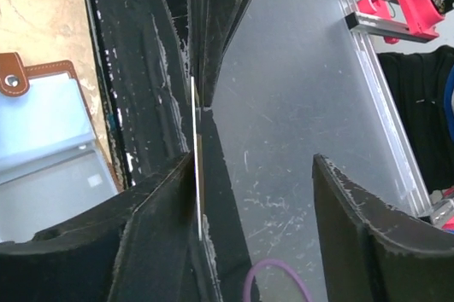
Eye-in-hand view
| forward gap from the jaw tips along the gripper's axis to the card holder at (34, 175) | 2.6 in. |
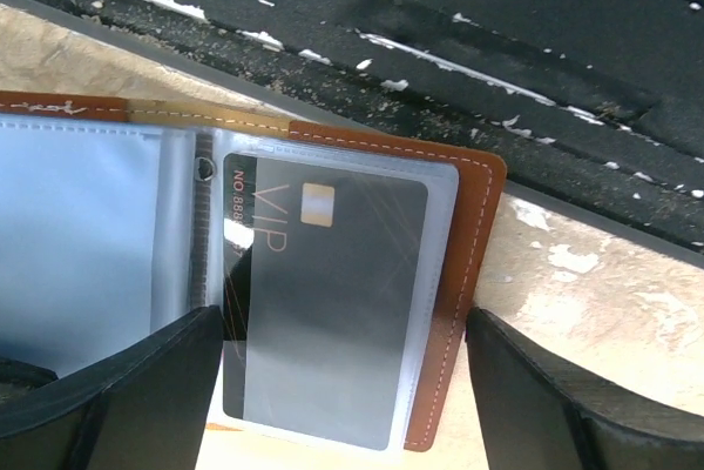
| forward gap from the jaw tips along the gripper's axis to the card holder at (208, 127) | 1.0 in. |
